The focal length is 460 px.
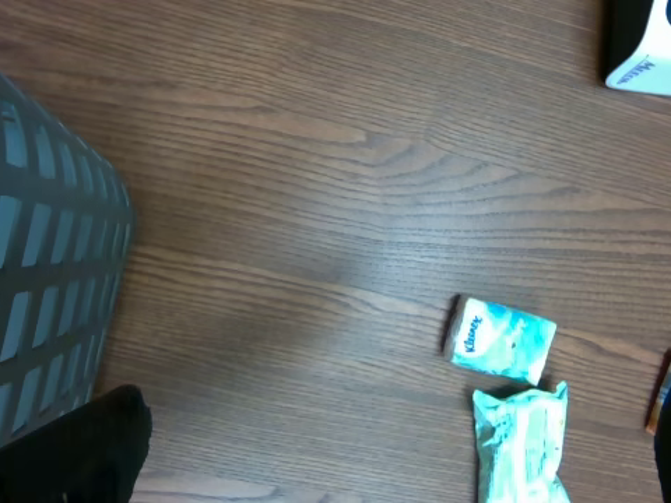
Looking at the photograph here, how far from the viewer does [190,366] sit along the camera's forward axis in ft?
1.148

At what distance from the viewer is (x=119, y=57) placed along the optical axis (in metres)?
0.348

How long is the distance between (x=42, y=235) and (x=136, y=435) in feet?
0.421

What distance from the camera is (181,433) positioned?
35.0 cm

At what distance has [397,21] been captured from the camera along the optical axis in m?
0.360

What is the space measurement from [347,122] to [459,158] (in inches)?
3.73

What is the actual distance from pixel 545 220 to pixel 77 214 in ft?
1.082

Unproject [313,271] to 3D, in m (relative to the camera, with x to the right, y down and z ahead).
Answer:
(-0.016, 0.016, 0.356)

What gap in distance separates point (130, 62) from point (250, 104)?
9.1 cm

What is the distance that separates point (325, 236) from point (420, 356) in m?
0.122

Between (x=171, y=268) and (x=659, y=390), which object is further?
(x=659, y=390)

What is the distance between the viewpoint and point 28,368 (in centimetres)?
19.8

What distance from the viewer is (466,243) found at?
363 mm

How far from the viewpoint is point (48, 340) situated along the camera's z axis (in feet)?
0.695

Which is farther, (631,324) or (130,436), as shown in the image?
(631,324)

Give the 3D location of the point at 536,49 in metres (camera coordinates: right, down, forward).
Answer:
(0.168, -0.170, 0.367)

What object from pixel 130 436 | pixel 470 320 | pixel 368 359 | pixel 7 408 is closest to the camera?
pixel 130 436

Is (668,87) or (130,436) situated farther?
(668,87)

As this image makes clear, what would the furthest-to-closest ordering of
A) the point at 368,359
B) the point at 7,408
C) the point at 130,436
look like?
the point at 368,359 → the point at 7,408 → the point at 130,436

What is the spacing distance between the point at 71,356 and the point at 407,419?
239 mm

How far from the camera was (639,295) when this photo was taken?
372mm

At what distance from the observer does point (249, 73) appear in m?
0.353

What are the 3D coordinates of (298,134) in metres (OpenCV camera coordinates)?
(-0.028, -0.090, 0.355)
